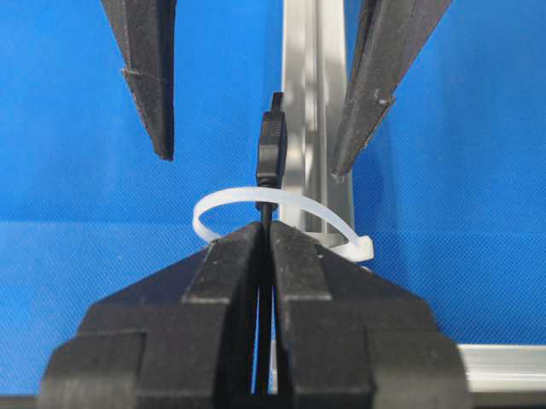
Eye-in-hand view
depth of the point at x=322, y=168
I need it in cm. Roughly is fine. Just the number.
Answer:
23
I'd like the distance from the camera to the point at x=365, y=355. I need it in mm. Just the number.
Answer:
72
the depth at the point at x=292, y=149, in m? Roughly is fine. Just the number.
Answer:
0.23
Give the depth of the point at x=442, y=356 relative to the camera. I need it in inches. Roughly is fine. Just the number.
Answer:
3
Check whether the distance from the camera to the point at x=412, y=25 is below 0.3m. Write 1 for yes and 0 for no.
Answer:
1
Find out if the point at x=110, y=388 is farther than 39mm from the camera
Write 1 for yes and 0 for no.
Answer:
1
